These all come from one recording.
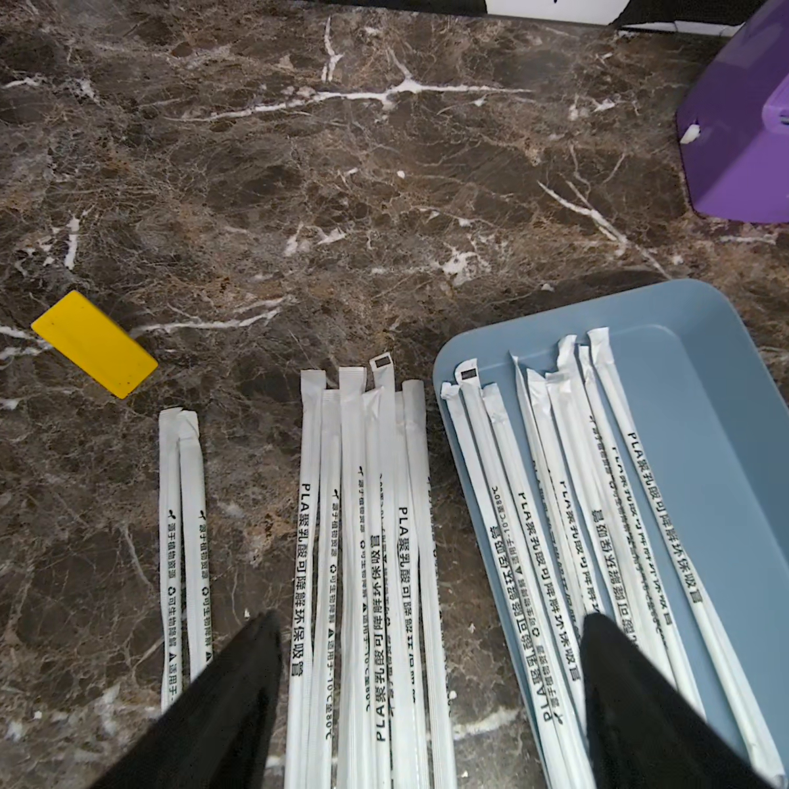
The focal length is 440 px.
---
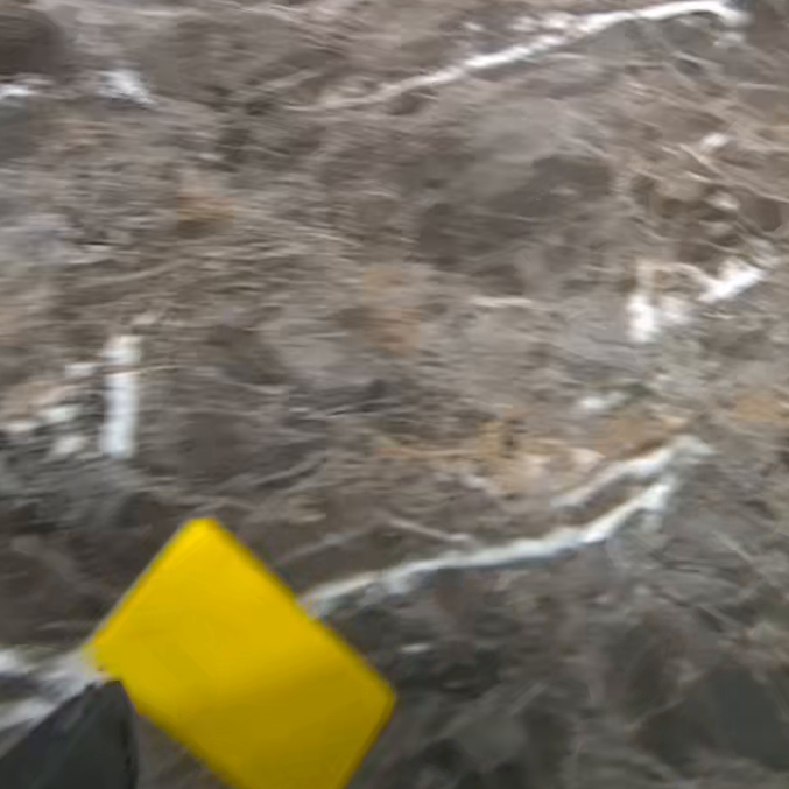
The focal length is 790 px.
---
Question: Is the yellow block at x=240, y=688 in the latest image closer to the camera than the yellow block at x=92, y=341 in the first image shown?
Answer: Yes.

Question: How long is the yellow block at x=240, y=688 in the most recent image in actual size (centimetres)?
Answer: 5.8 centimetres.

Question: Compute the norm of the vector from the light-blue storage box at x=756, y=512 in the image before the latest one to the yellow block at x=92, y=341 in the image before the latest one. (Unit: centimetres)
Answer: 40.0 centimetres.

